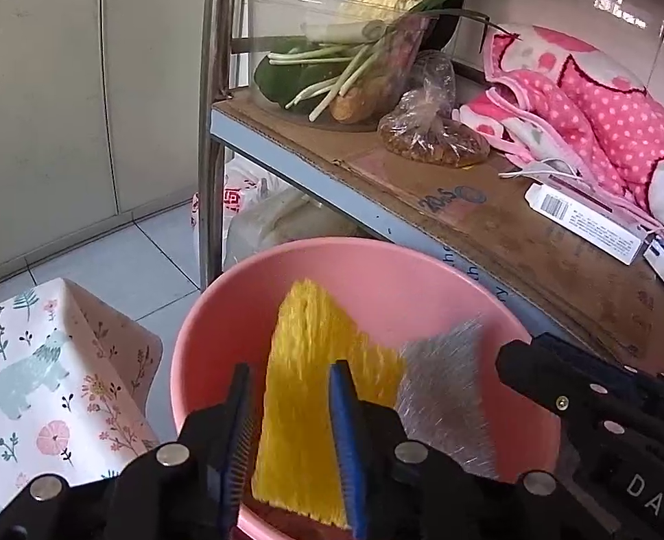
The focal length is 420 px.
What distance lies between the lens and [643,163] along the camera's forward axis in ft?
1.320

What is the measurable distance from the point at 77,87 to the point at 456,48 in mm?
751

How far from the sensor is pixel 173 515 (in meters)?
0.064

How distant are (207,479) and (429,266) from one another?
0.812 ft

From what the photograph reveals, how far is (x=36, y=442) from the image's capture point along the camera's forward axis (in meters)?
0.175

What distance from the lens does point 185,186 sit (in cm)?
111.3

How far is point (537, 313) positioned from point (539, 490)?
265mm

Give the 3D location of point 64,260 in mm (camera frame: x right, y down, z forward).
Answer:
(-667, -24, 909)

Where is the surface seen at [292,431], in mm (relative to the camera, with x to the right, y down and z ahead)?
(-12, 52, 129)

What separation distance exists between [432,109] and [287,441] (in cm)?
39.1

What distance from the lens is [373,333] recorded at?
1.121ft

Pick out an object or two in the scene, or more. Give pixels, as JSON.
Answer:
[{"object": "yellow foam net", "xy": [318, 407]}]

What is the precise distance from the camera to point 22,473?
0.160 m

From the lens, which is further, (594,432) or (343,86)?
(343,86)

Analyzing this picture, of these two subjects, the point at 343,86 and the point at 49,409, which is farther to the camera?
the point at 343,86

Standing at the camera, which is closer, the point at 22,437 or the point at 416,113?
the point at 22,437

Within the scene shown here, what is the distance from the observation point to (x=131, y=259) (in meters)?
0.959

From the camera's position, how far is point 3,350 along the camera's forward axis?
204 mm
